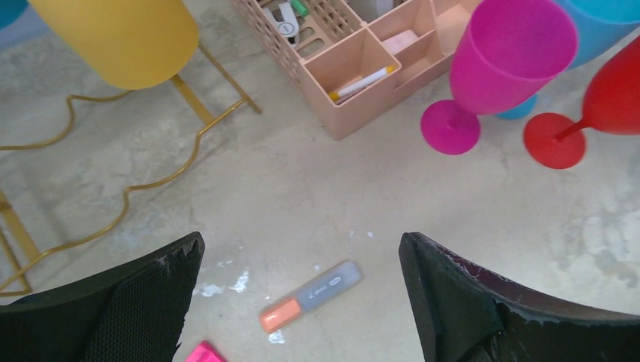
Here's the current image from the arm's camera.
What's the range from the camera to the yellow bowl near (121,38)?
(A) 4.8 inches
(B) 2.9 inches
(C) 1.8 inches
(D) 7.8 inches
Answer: (D)
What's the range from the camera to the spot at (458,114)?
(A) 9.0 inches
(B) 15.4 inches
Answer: (B)
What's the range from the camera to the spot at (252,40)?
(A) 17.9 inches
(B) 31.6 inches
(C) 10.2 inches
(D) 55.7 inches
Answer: (A)
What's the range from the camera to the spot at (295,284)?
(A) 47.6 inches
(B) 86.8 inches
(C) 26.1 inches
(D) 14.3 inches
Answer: (D)
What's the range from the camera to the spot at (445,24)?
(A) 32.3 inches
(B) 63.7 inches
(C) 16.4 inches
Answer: (C)
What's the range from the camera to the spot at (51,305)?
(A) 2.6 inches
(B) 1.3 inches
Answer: (A)
